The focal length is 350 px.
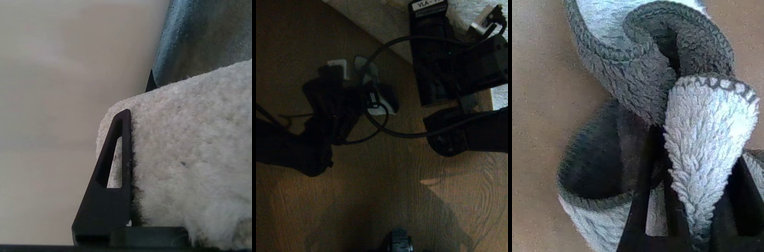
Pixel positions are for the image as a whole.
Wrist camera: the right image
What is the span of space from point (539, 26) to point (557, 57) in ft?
0.046

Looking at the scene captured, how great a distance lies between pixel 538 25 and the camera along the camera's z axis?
0.495 ft

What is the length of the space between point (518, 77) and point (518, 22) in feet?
0.074

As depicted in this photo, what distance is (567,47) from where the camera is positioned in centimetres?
15.4

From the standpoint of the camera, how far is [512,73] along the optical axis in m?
0.148

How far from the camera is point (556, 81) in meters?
0.154

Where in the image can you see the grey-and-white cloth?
[709,130]

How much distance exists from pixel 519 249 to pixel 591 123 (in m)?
0.065

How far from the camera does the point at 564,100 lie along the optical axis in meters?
0.155

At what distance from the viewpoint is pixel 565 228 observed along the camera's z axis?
15.9 cm

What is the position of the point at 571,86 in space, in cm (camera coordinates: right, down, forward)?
(-2.8, -1.7, 15.6)

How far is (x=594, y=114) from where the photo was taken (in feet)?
0.514

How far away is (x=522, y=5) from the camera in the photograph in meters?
0.149

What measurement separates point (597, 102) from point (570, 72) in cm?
1.7

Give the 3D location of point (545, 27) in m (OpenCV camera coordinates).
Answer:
(-0.038, -0.041, 0.152)
